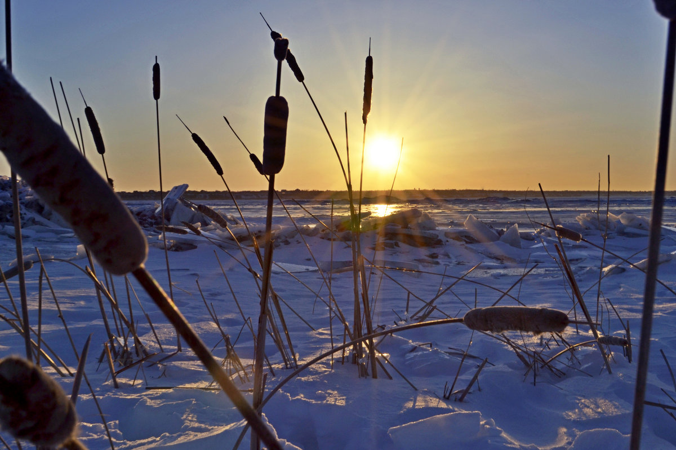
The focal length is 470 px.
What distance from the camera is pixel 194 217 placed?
890 centimetres

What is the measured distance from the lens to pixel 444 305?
3295 mm

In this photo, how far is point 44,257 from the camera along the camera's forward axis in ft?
10.8

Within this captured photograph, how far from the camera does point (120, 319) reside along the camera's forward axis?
194 centimetres

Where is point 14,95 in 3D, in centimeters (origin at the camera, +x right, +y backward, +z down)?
(-14, -21, -6)

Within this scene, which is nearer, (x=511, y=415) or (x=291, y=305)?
(x=511, y=415)

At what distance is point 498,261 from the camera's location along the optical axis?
18.6ft

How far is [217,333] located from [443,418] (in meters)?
1.50

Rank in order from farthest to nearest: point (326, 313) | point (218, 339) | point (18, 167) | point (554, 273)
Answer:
point (554, 273) → point (326, 313) → point (218, 339) → point (18, 167)

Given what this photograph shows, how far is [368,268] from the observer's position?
14.6ft

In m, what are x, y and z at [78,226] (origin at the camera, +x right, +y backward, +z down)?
(-0.12, -0.22, 0.00)

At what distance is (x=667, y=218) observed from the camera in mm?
13062

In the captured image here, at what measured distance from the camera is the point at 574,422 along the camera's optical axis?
1.33 metres

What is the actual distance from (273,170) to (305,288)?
3442 millimetres

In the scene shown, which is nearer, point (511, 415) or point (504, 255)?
point (511, 415)

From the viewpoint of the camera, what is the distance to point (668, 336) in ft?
6.98

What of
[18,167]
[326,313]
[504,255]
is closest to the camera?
[18,167]

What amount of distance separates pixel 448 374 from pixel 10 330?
1.82m

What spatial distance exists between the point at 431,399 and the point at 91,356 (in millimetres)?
1450

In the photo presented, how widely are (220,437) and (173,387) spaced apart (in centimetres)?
42

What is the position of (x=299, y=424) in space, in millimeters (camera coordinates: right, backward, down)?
(-107, -1303, 554)

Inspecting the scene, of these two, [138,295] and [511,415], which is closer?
[511,415]

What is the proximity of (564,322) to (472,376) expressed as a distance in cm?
132
